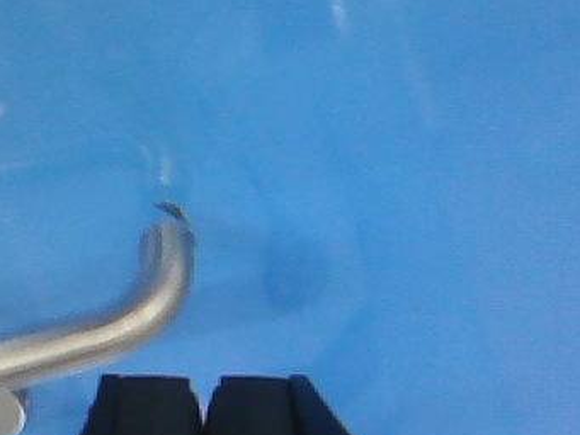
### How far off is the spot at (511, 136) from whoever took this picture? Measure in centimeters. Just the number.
28.7

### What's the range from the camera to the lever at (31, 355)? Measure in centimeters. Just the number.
28.5

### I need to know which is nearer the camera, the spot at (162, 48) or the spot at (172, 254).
spot at (162, 48)

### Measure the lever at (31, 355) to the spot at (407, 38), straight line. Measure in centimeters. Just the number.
16.3

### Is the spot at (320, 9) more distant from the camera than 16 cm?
Yes.

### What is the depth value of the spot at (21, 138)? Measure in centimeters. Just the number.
27.3

